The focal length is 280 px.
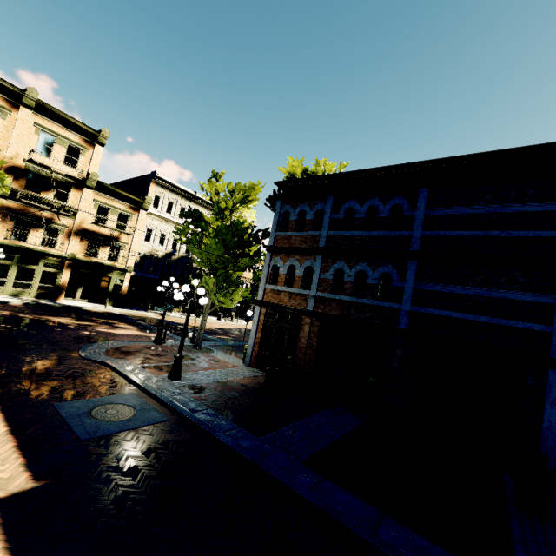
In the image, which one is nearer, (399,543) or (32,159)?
(399,543)

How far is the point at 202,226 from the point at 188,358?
6.97 m

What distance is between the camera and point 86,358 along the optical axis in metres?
10.8

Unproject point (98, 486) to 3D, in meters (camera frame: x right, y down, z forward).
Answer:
(-2.98, 3.47, 4.62)

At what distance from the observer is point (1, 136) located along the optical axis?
20.0m

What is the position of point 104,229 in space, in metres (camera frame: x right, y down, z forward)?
(-16.12, -4.48, 25.86)

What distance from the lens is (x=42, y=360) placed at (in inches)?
387

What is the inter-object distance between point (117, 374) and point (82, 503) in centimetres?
619

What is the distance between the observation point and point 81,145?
23641mm

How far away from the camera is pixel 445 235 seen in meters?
9.88

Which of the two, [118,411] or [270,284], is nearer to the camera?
[118,411]

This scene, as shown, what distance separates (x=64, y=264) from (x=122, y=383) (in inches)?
783

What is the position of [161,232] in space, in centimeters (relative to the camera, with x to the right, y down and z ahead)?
(-1290, -504, 3070)

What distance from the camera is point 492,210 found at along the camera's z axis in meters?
9.23

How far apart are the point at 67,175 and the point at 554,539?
3149 centimetres

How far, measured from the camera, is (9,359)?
9336 millimetres

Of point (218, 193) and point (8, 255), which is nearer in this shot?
point (218, 193)

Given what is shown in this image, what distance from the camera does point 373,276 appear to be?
1115cm

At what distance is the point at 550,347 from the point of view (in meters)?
7.83

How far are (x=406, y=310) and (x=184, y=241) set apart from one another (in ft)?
38.3

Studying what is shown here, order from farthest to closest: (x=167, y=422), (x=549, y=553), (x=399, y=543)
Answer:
(x=167, y=422), (x=549, y=553), (x=399, y=543)

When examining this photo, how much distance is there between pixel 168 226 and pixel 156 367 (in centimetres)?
2337

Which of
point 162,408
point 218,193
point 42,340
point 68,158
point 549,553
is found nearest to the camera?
point 549,553
